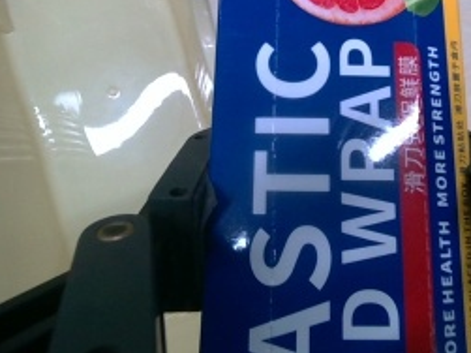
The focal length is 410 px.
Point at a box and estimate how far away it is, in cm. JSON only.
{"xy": [342, 265], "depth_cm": 7.9}
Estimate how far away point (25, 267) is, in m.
0.260
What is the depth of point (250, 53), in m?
0.088
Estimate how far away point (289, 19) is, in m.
0.090
